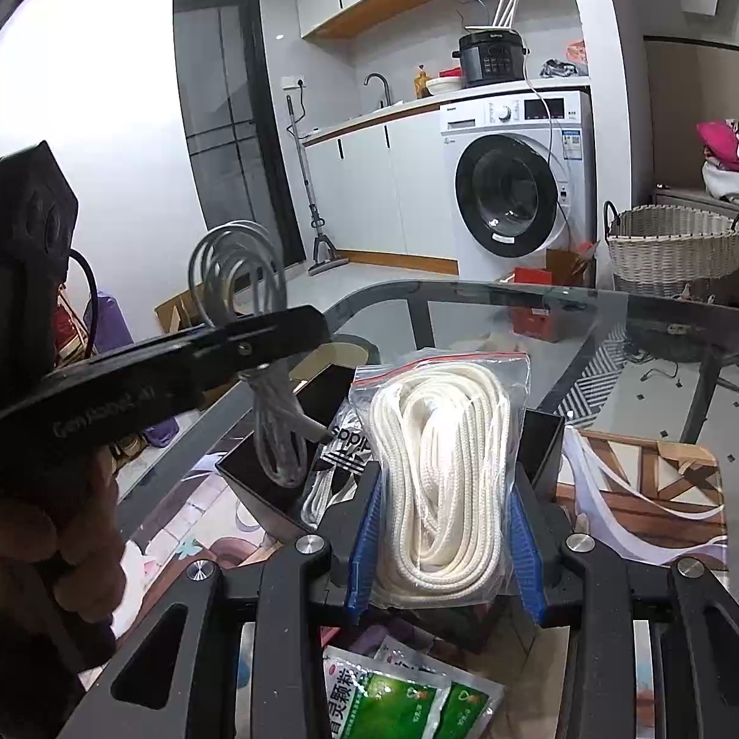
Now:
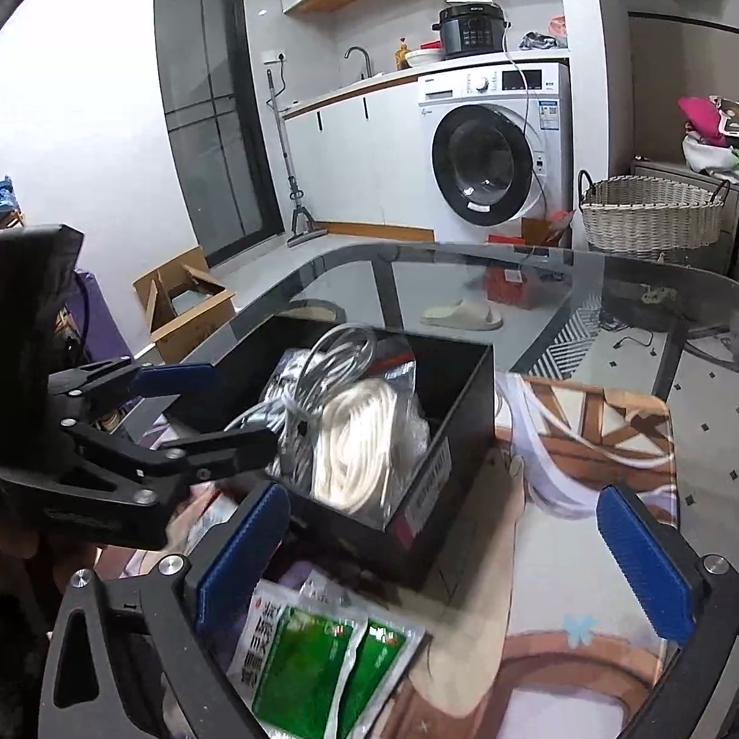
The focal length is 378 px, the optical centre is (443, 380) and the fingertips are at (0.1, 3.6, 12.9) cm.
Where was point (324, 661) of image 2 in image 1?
[407, 724]
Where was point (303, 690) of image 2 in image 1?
out of view
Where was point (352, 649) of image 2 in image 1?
[436, 711]
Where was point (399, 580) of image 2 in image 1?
[468, 645]
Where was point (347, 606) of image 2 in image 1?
[427, 670]
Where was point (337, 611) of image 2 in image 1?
[419, 675]
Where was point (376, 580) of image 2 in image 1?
[451, 646]
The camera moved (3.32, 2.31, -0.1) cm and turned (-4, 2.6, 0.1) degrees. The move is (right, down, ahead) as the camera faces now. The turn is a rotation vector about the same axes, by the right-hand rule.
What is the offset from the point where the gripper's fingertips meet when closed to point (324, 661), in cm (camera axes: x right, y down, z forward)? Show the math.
Same point in image 1: (407, 724)
Lens distortion: too large to triangulate
Depth by eye ≈ 13.4 cm
Right of the camera ≈ -5.6 cm
Down from the camera ≈ 13.2 cm
From the fingertips = (right, down, depth) - fingertips = (-5.6, 13.2, 13.4) - (0.1, 3.6, 12.9) = (-5.7, 9.6, 0.5) cm
Would the fingertips close on that exact spot? no
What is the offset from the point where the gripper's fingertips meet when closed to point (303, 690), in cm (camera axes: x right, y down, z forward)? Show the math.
Same point in image 1: out of view, so can't triangulate
Depth by eye ≈ 12.3 cm
Right of the camera ≈ -6.6 cm
Down from the camera ≈ 14.6 cm
From the fingertips = (right, down, depth) - fingertips = (-6.6, 14.6, 12.3) - (0.1, 3.6, 12.9) = (-6.7, 11.0, -0.6) cm
Would the fingertips close on that exact spot? no
